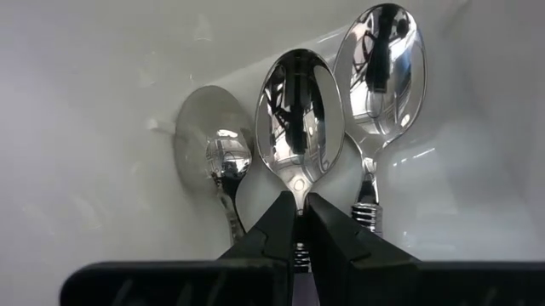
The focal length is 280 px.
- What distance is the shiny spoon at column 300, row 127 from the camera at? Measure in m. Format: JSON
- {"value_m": 0.110}
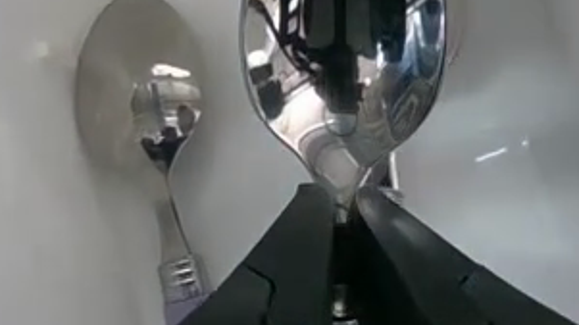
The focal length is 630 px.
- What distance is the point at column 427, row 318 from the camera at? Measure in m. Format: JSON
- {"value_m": 0.064}
